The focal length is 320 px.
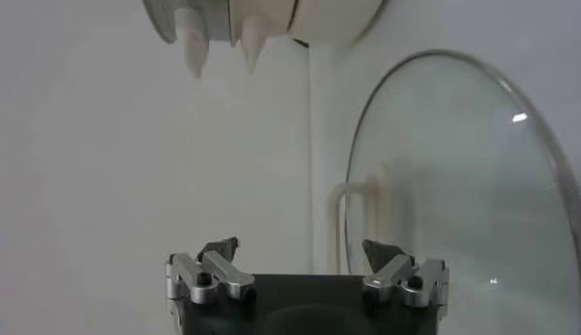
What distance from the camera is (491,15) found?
197 mm

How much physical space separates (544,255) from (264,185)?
0.49 metres

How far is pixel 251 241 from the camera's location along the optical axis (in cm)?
61.5

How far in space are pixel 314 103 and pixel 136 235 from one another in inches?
16.22

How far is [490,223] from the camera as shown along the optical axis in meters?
0.20

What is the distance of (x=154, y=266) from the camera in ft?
1.96

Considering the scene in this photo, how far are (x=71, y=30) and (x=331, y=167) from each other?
0.56m

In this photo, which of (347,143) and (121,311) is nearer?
(347,143)

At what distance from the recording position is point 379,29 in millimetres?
338

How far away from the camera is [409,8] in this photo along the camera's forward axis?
28.2 centimetres

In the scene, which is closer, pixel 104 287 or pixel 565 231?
pixel 565 231

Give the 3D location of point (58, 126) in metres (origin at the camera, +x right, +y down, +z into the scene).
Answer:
(-0.435, -0.077, 0.593)

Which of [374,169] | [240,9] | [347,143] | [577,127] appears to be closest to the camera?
[577,127]

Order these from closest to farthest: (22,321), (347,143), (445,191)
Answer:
(445,191)
(347,143)
(22,321)

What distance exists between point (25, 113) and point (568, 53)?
766 mm

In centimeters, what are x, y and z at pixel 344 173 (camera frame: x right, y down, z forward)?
(7.6, 0.9, 44.7)

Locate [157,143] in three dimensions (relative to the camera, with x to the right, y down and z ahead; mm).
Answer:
(-255, -45, 609)

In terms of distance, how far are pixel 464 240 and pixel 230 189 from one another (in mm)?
461

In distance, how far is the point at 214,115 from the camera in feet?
2.04

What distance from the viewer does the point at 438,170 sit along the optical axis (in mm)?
248

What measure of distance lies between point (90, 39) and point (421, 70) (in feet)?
2.04

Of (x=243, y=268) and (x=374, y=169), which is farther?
(x=243, y=268)

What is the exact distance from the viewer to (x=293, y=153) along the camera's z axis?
630 millimetres
